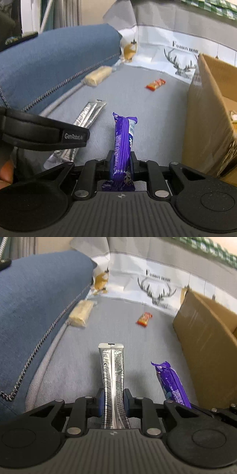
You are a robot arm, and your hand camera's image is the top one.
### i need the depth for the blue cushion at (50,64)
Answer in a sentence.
That's 10.2 inches.

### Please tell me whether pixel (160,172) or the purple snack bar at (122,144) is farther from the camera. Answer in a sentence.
The purple snack bar at (122,144) is deeper.

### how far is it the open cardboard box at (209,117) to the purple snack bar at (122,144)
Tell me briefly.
Roughly 4.2 inches.

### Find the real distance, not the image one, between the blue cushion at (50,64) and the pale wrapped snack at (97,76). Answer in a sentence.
It comes to 6.1 inches.

